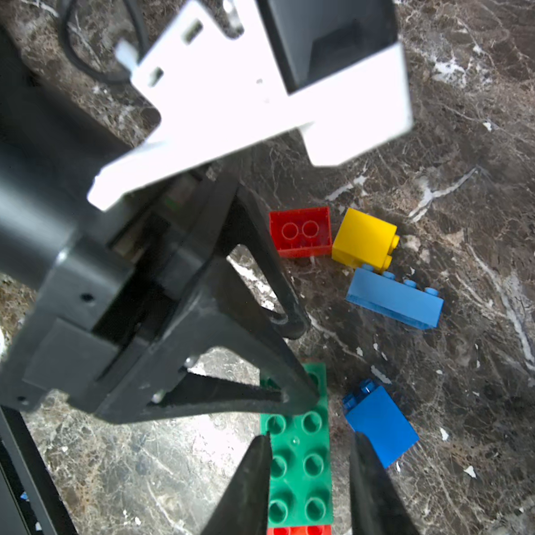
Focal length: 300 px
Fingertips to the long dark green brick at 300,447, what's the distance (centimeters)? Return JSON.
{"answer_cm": 4.3}
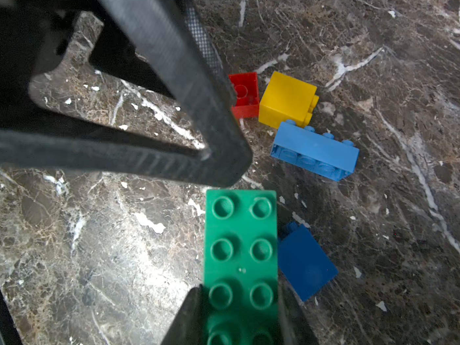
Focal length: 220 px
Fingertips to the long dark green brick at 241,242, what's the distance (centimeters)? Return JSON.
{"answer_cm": 2.3}
